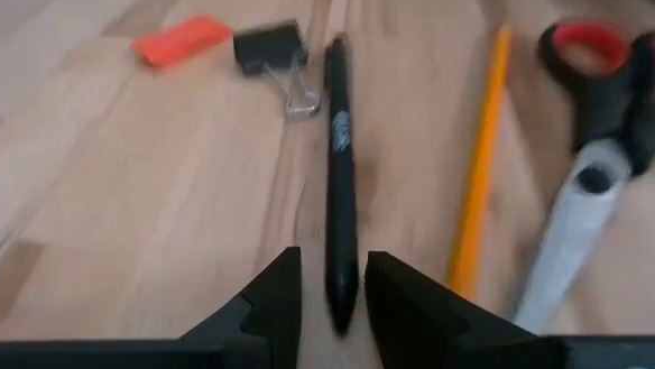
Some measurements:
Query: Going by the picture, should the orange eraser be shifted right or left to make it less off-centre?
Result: right
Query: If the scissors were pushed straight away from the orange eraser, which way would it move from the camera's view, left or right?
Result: right
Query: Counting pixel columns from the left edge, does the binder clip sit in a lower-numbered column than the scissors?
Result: yes
